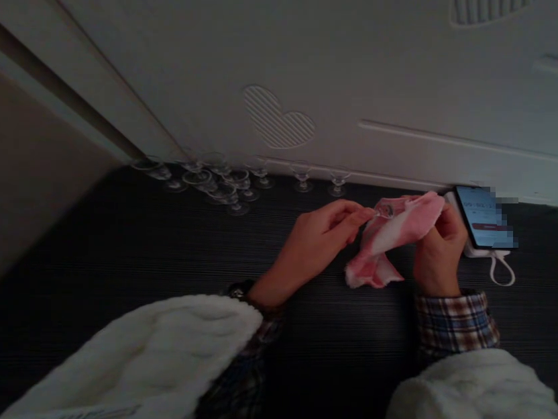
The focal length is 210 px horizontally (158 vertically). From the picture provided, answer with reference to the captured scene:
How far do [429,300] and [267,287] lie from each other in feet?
0.522

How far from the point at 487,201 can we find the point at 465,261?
13.9 cm

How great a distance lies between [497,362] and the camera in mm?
119

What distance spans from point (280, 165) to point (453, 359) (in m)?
0.351

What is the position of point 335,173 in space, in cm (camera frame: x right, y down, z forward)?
(7.6, -7.0, 30.3)

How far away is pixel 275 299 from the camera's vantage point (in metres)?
0.188

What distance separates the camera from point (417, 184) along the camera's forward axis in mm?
294

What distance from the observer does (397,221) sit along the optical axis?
0.601ft

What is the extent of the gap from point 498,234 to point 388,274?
0.615 ft

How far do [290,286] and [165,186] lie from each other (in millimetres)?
290

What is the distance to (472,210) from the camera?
0.811 ft

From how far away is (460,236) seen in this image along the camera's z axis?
0.544ft

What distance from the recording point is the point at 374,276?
0.733 feet

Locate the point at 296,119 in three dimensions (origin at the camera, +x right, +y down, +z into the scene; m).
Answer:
(0.022, -0.142, 0.275)

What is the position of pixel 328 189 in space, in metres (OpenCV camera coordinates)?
(0.078, -0.045, 0.358)

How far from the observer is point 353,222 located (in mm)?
188

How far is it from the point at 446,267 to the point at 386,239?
7.0cm

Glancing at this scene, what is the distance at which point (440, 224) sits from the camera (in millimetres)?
183
